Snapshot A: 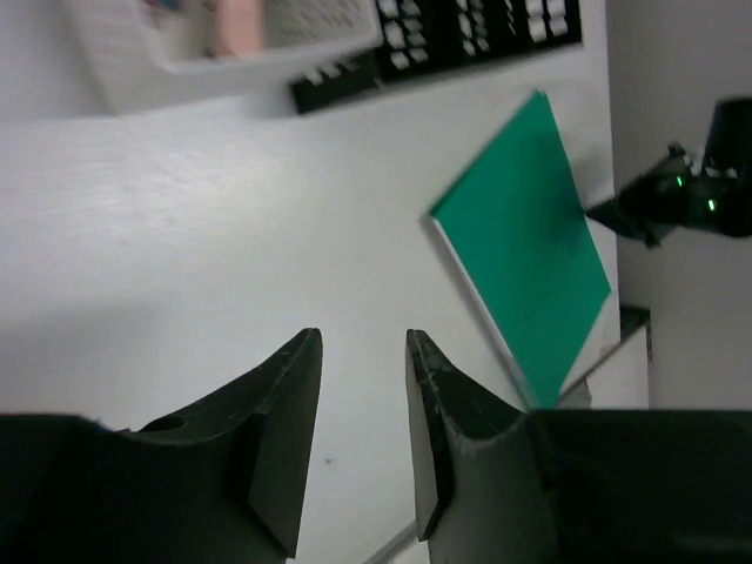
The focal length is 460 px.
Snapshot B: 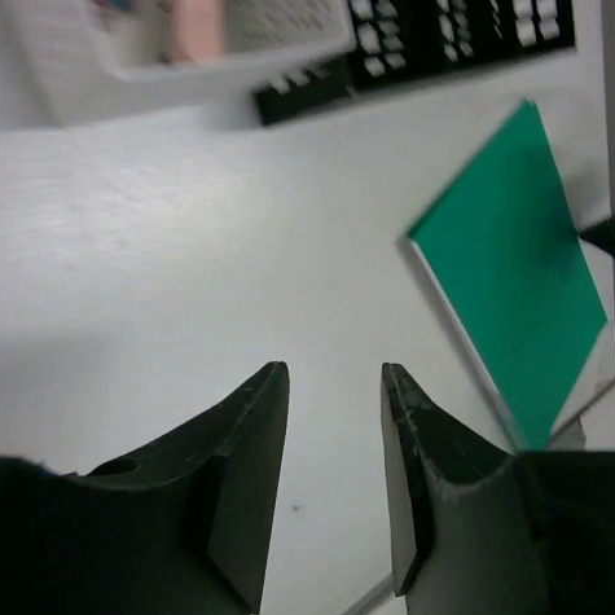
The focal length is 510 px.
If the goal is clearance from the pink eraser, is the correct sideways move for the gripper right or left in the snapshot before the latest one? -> right
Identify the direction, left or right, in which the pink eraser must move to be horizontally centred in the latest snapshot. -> right
